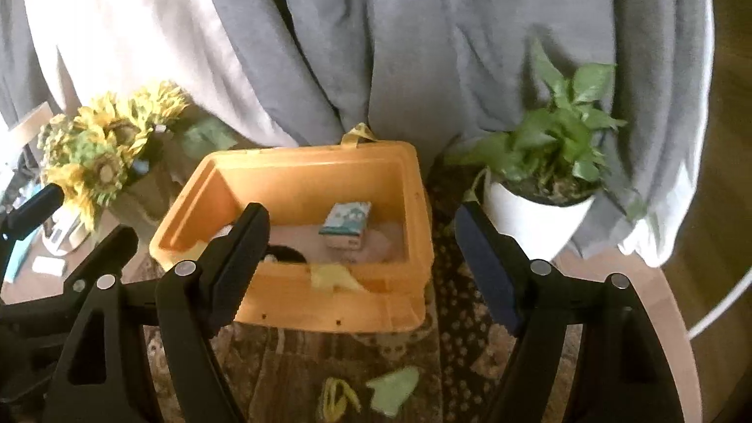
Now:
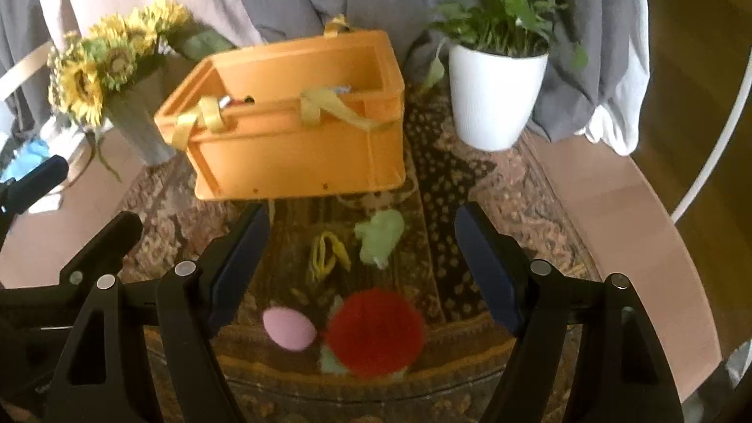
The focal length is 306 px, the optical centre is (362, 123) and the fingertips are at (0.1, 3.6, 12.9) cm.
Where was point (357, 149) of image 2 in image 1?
[374, 305]
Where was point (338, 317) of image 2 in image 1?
out of view
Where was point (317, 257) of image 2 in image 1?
[327, 400]
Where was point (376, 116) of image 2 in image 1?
[397, 290]
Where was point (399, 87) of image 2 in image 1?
[428, 261]
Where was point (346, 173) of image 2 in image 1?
[362, 318]
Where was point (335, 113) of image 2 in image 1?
[351, 289]
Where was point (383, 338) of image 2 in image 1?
out of view
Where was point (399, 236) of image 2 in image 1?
[412, 390]
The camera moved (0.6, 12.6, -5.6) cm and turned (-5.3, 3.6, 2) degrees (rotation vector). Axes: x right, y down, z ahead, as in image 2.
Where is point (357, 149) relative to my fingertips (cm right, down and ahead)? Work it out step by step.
Same point in image 1: (374, 305)
Lens distortion: too large to triangulate
Estimated depth ≈ 34.6 cm
Right of the camera = (x − centre x) × depth ÷ focal length = (357 − 362) × 34.6 ÷ 306 = -0.6 cm
Down from the camera = (y − centre y) × depth ÷ focal length = (149 − 123) × 34.6 ÷ 306 = 2.9 cm
From the fingertips = (right, down, depth) − fingertips = (-0.6, 2.9, 34.6) − (0.1, 3.6, 12.9) = (-0.7, -0.7, 21.7) cm
Is that point where the fingertips would close? no
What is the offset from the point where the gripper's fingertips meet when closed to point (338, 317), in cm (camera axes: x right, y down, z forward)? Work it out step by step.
Same point in image 1: out of view, so can't triangulate
Estimated depth ≈ 20.2 cm
Right of the camera ≈ -1.9 cm
Down from the camera ≈ 15.0 cm
From the fingertips = (right, down, depth) − fingertips = (-1.9, 15.0, 20.2) − (0.1, 3.6, 12.9) = (-2.0, 11.4, 7.3) cm
Is that point where the fingertips would close? no
